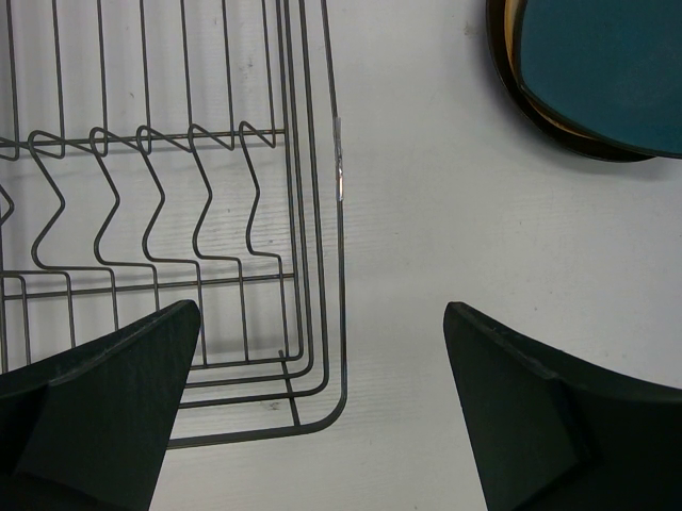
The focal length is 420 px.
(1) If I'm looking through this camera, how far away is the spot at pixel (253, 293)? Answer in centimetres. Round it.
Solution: 33 cm
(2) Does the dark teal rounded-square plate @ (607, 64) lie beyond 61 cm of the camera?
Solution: nope
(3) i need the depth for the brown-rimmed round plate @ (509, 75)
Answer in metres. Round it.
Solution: 0.32 m
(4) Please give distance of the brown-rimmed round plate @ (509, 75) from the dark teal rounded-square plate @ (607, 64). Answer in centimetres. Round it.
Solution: 8 cm
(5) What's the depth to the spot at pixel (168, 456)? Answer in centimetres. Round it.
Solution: 32 cm
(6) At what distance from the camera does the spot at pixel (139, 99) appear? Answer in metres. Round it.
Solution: 0.32 m
